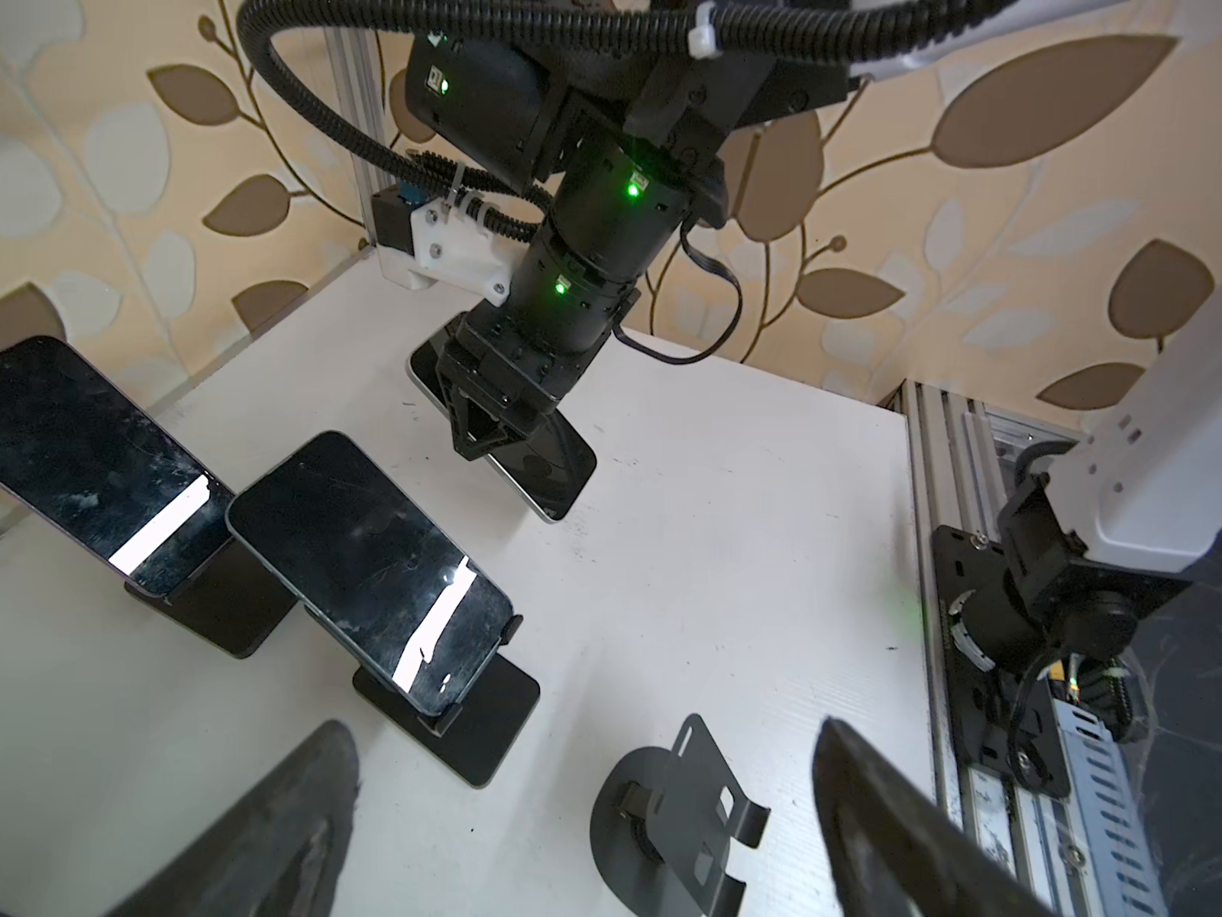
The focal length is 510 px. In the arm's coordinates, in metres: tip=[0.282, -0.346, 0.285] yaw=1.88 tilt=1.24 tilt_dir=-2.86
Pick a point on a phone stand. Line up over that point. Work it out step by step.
Phone stand: pixel (674, 810)
Spot straight below the gripper: (549, 915)
Error right in the image ≈ 0.056 m
Error up in the image ≈ 0.028 m
Image right, in the arm's axes = (cos(yaw), sin(yaw)) = (cos(1.88), sin(1.88)) = (-0.304, 0.953)
Image up, in the arm's axes = (-sin(yaw), cos(yaw)) = (-0.953, -0.304)
Move = error right * image right + error up * image up = 0.056 * (-0.304, 0.953) + 0.028 * (-0.953, -0.304) = (-0.044, 0.045) m
New position = tip + move = (0.282, -0.346) + (-0.044, 0.045) = (0.238, -0.301) m
Distance to move = sqrt((-0.044)^2 + 0.045^2) = 0.063 m
Lined up before the move (within 0.02 m)? 0.063 >= 0.02, so no
